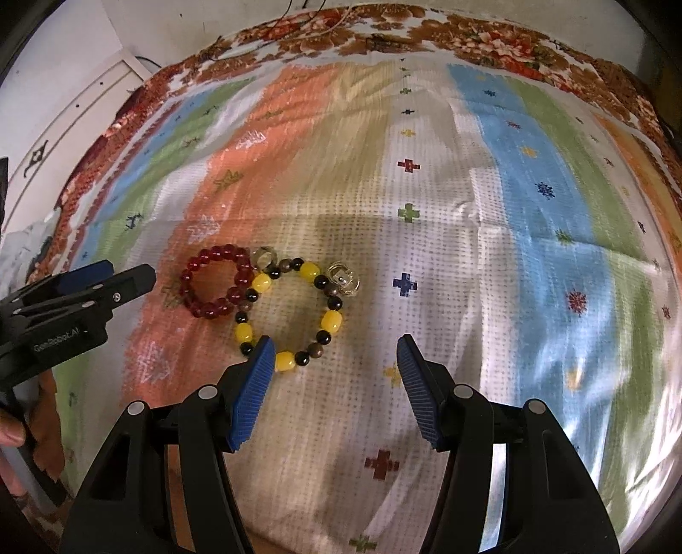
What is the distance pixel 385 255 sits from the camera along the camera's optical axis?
0.18m

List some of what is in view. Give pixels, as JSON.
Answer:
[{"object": "clear glassy ring", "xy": [344, 278]}, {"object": "small silver ring", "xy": [265, 257]}]

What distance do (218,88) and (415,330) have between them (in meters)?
0.63

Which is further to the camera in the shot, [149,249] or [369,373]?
[149,249]

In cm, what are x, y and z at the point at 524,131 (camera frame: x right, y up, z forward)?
(23.1, 18.6, 23.0)

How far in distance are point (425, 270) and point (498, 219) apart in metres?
0.08

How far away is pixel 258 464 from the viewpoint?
13.2 cm

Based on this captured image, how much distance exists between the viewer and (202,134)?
33.1cm

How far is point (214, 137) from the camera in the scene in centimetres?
31.8

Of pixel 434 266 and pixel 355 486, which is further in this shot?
pixel 434 266

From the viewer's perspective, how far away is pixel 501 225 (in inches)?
6.90

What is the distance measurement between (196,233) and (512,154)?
0.34 m

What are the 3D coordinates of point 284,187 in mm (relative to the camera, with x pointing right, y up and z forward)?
(-52, 85, 231)

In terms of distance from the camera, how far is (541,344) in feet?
0.45

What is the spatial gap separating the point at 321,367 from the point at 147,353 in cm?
16.0

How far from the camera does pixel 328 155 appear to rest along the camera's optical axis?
243 mm

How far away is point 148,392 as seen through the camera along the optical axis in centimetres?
16.3

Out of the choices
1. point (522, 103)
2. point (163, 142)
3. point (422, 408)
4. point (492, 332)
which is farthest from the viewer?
point (163, 142)
